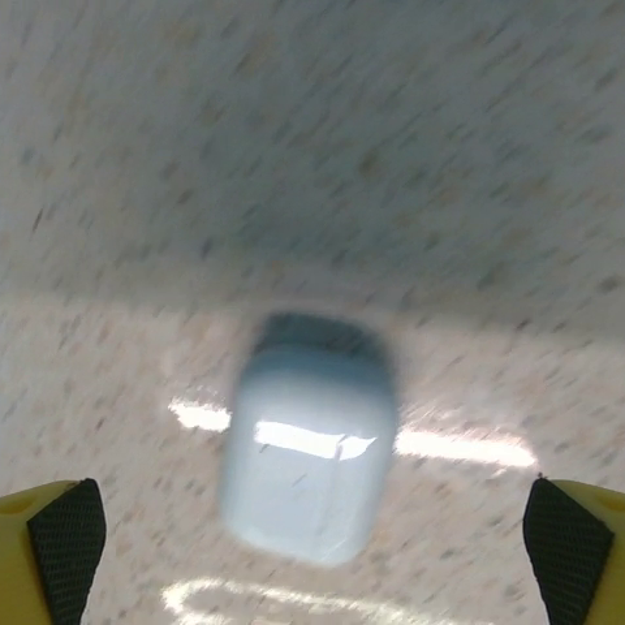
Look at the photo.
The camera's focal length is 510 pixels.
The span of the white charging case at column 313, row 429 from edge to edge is 4.5 cm.
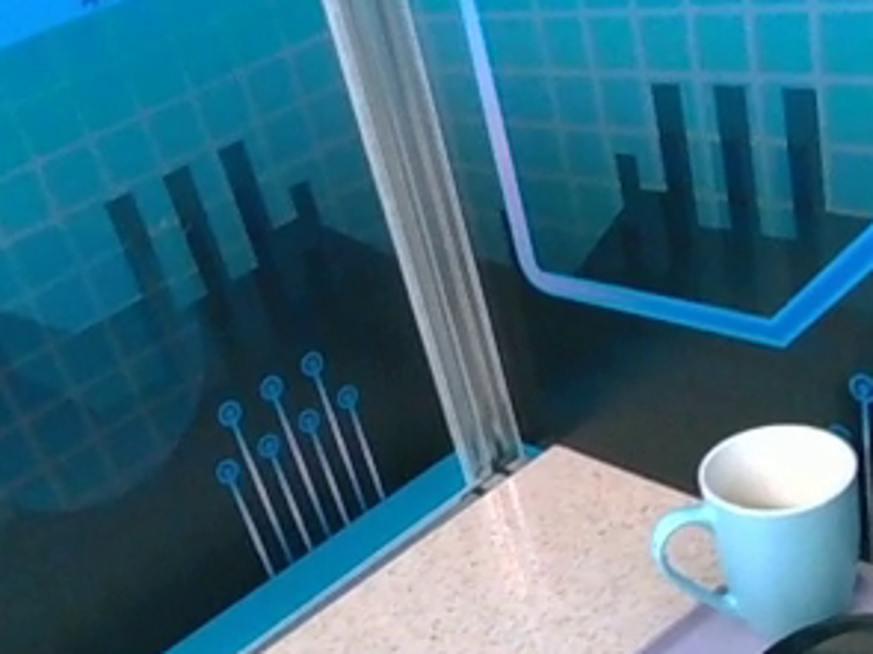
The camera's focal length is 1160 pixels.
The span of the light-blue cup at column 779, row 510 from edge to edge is 10.7 cm.
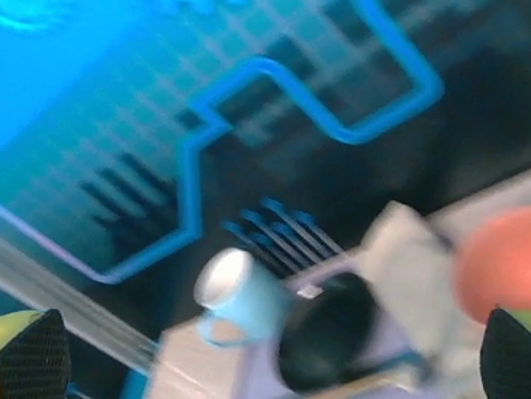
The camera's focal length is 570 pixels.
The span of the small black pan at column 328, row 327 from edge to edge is 14.5 cm.
